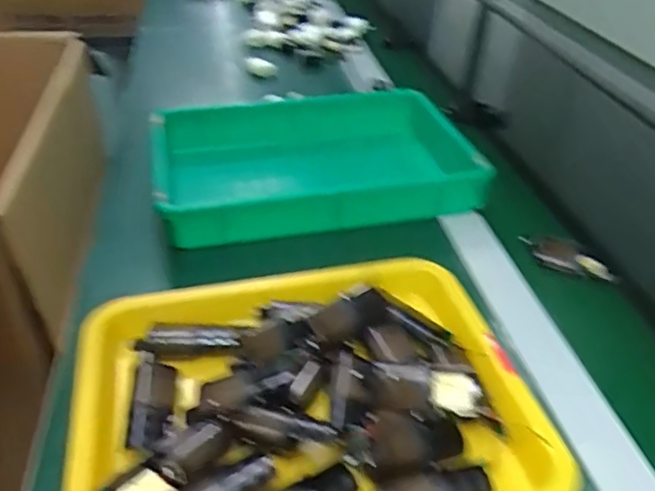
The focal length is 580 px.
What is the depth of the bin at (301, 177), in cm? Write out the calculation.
Edge pixels: (154, 201), (488, 160)
True span ≈ 42.1 cm
Span in pixels = √((488 − 154)² + (201 − 160)²) = 337 px
Depth = focal length × true span ÷ span in pixels = 580 × 42.1 ÷ 337 = 72.5 cm
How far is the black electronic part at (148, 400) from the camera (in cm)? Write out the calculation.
Edge pixels: (157, 361), (145, 449)
True span ≈ 6.7 cm
Span in pixels = √((157 − 145)² + (449 − 361)²) = 89 px
Depth = focal length × true span ÷ span in pixels = 580 × 6.7 ÷ 89 = 43.7 cm
